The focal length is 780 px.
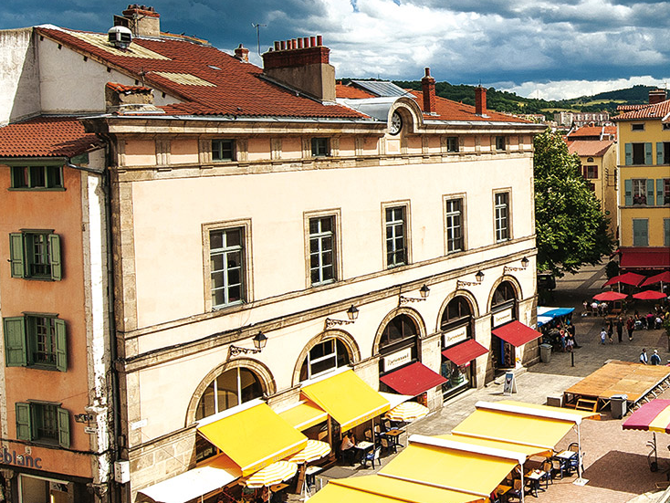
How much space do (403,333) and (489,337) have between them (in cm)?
610

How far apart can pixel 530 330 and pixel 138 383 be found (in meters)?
19.4

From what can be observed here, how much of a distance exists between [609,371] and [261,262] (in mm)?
14209

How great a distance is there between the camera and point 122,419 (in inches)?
864

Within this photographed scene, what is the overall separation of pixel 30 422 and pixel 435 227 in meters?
15.2

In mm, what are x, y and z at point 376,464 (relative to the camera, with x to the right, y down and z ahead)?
(1529, 6618, 26110)

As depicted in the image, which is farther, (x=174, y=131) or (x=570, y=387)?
(x=570, y=387)

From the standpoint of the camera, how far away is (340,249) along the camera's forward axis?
27.4 m

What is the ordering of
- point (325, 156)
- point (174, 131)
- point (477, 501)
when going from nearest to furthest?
point (477, 501)
point (174, 131)
point (325, 156)

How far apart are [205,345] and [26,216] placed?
5618 mm

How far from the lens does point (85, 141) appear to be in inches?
861

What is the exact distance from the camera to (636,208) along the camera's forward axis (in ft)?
146

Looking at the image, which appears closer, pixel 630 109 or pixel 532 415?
pixel 532 415

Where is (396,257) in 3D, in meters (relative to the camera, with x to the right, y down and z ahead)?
(2.44, 0.18, 29.96)

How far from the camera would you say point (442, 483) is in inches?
748

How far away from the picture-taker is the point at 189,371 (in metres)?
23.1

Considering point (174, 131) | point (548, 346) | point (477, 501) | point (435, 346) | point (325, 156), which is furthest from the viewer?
point (548, 346)

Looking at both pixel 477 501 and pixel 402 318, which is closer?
pixel 477 501

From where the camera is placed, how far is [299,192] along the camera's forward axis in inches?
1021

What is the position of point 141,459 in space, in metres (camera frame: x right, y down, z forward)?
(-4.53, 5.06, 22.14)

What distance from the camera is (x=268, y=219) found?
82.2ft

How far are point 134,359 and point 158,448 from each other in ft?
8.16

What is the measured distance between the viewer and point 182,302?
22.9m
